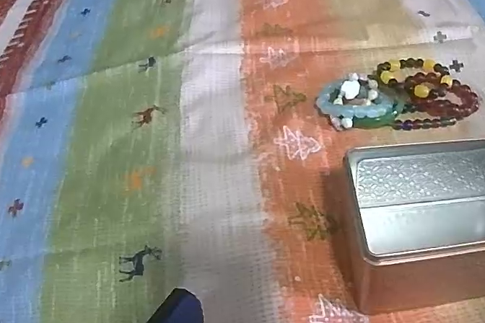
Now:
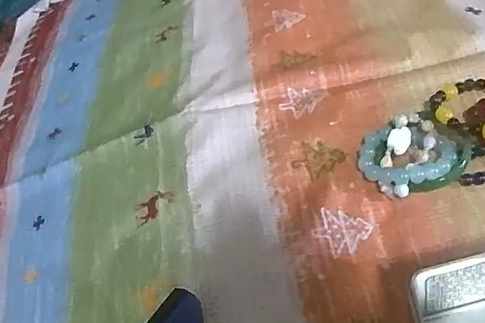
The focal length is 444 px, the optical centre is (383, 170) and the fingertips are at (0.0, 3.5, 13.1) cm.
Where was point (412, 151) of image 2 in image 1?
[358, 99]
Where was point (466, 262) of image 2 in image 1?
[389, 151]
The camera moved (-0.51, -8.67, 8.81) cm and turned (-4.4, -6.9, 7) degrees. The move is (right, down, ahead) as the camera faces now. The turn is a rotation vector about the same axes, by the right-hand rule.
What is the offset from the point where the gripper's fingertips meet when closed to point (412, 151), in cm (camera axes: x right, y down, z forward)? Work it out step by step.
In image 1: (358, 99)
Lens distortion: small
With the camera's turn undone = (358, 99) rotated by (4.4, 6.9, -7) degrees = (401, 64)
Shift in y = 64 - 151 = -87 px
Pixels from centre = 64 - 170 = -106 px
Depth = (focal length * move down - pixels from centre * move ahead) / shift = (444 * (-8.67) - (-106) * 8.81) / (-87) = (-3849.48 - (-933.86)) / (-87) = -2915.62 / (-87) = 33.5 cm
Right of the camera = (x - centre x) * depth / focal length = (412 - 383) * 33.5 / 444 = 2.2 cm
Down from the camera = (y - centre y) * depth / focal length = (151 - 170) * 33.5 / 444 = -1.4 cm
From the fingertips = (right, down, depth) - fingertips = (2.2, -1.4, 33.5) - (0.0, 3.5, 13.1) = (2.2, -4.9, 20.4) cm
Would the fingertips close on that exact spot? no
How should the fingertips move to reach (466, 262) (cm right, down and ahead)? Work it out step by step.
In image 1: (389, 151)
Lens distortion: small
With the camera's turn undone = (389, 151) rotated by (4.4, 6.9, -7) degrees = (438, 112)
Shift in y = 112 - 262 = -150 px
Pixels from centre = 112 - 170 = -58 px
Depth = (focal length * move down - pixels from centre * move ahead) / shift = (444 * (-8.67) - (-58) * 8.81) / (-150) = (-3849.48 - (-510.98)) / (-150) = -3338.5 / (-150) = 22.3 cm
Right of the camera ≈ 4.3 cm
Down from the camera ≈ 4.7 cm
From the fingertips = (right, down, depth) - fingertips = (4.3, 4.7, 22.3) - (0.0, 3.5, 13.1) = (4.3, 1.2, 9.2) cm
Would the fingertips close on that exact spot? no
